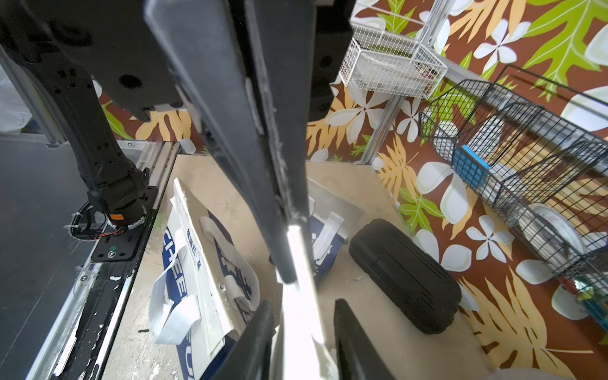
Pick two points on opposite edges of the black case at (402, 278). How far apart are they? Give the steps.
Actual size ≈ 14.3 cm
Edge pixels: (387, 294), (428, 254)
Size in the image = √((428 - 387)² + (294 - 254)²) = 57 px
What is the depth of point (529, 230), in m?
0.30
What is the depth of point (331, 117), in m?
0.77
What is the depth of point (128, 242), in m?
0.46
